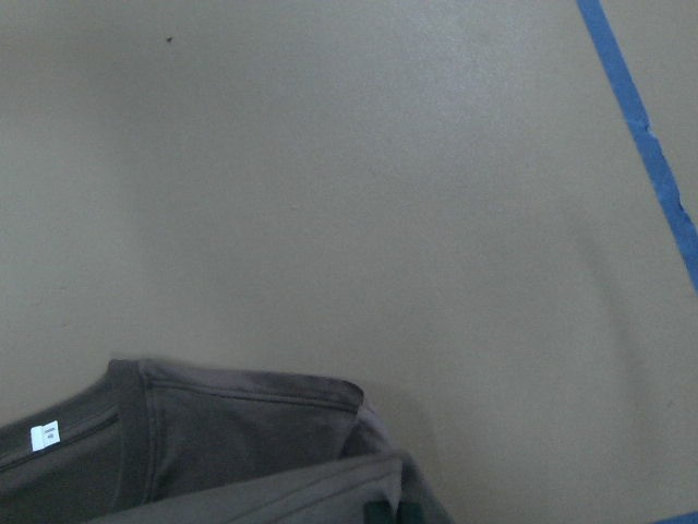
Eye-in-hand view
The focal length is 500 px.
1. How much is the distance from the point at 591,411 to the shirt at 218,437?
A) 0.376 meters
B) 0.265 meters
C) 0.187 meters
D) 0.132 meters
C
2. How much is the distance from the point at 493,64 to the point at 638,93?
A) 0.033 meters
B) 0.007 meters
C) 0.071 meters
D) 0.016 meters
C
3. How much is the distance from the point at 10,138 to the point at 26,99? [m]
0.026 meters
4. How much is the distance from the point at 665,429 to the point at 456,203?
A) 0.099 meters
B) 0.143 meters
B
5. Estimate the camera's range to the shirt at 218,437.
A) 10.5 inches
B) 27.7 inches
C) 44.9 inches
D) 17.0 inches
A
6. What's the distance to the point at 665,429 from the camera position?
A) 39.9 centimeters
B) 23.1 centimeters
B
